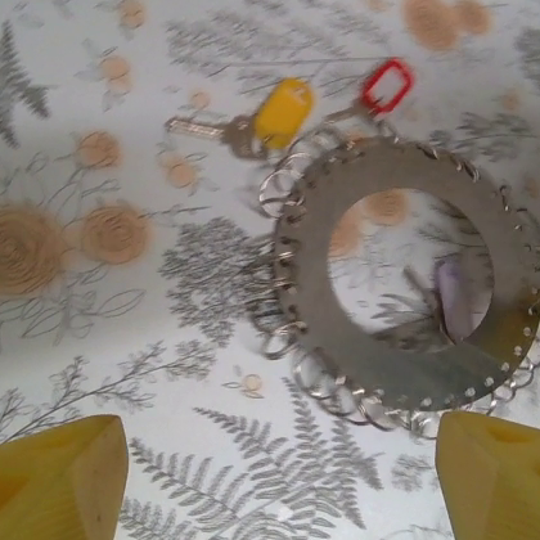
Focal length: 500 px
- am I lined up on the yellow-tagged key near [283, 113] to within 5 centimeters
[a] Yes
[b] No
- [a] Yes
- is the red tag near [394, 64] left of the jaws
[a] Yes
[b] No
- [b] No
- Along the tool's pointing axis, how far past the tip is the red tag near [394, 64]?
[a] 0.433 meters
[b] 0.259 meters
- [b] 0.259 meters
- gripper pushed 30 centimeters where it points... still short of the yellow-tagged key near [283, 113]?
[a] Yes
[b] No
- [b] No
